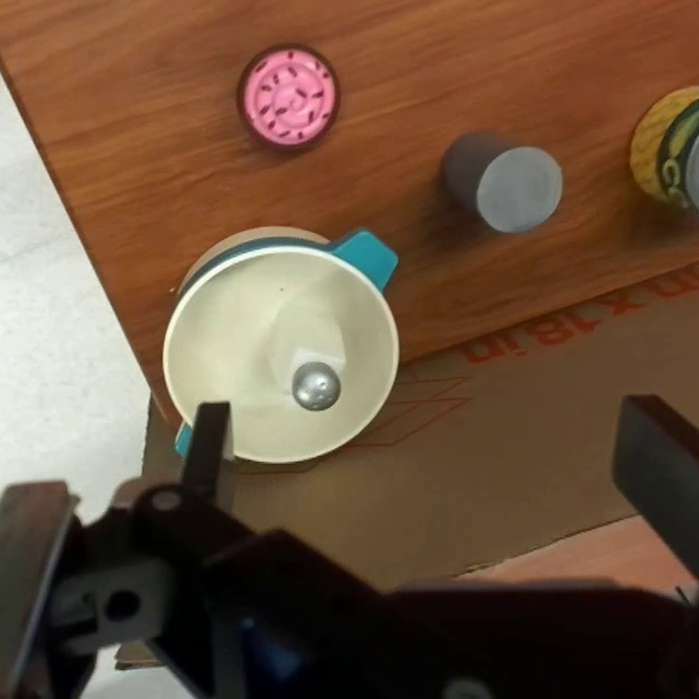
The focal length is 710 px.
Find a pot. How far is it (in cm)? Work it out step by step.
Position in the image: (224, 320)
Opposite edges: (163, 345), (398, 345)
Size in the image = 398 - 163 = 235 px
True size: about 11.6 cm
Distance = focal length * true size / size in the image = 710 * 11.6 / 235 = 35.0 cm
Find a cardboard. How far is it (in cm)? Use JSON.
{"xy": [505, 455], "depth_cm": 34.8}
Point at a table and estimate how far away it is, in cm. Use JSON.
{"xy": [147, 175], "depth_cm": 39.5}
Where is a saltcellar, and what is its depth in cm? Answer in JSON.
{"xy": [316, 386], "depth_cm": 34.3}
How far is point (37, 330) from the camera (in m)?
1.176
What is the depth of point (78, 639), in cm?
11.0
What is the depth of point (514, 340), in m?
0.452
